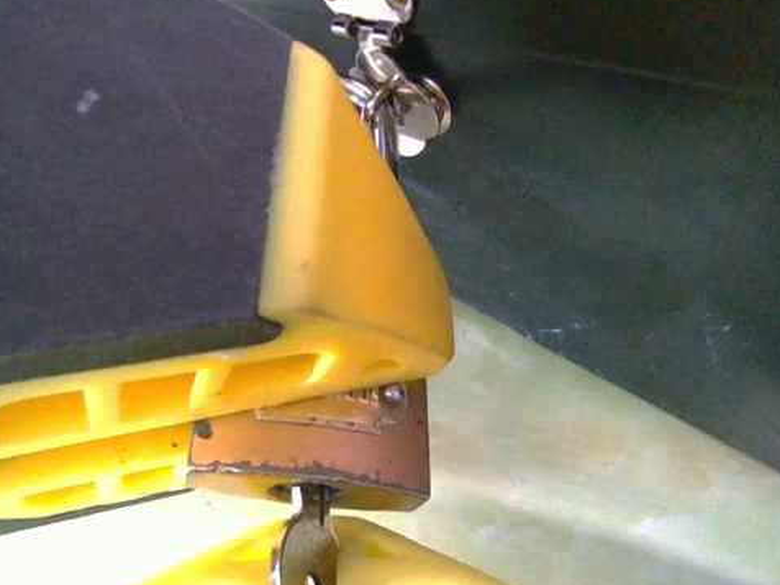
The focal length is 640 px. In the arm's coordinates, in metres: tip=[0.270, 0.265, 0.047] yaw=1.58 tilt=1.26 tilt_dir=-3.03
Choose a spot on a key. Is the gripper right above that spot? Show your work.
Key: at (303, 553)
Where the gripper would land: (316, 554)
Offset right in the picture ≈ 0.003 m
Offset up in the picture ≈ -0.007 m
Picture right, in the arm's axes = (cos(yaw), sin(yaw)) = (cos(1.58), sin(1.58)) = (-0.009, 1.000)
Picture up, in the arm's axes = (-sin(yaw), cos(yaw)) = (-1.000, -0.009)
Move = offset right * picture right + offset up * picture up = 0.003 * (-0.009, 1.000) + (-0.007) * (-1.000, -0.009) = (0.007, 0.003) m
New position = tip + move = (0.270, 0.265) + (0.007, 0.003) = (0.277, 0.268) m
Distance to move = sqrt(0.007^2 + 0.003^2) = 0.008 m
Lined up (within 0.02 m)? 0.008 < 0.02, so yes
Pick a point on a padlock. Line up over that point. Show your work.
Padlock: at (315, 458)
Where the gripper would land: (316, 554)
Offset right in the picture ≈ 0.008 m
Offset up in the picture ≈ -0.001 m
Picture right, in the arm's axes = (cos(yaw), sin(yaw)) = (cos(1.58), sin(1.58)) = (-0.009, 1.000)
Picture up, in the arm's axes = (-sin(yaw), cos(yaw)) = (-1.000, -0.009)
Move = offset right * picture right + offset up * picture up = 0.008 * (-0.009, 1.000) + (-0.001) * (-1.000, -0.009) = (0.001, 0.008) m
New position = tip + move = (0.270, 0.265) + (0.001, 0.008) = (0.271, 0.273) m
Distance to move = sqrt(0.001^2 + 0.008^2) = 0.008 m
Lined up before moving (within 0.02 m)? 0.008 < 0.02, so yes
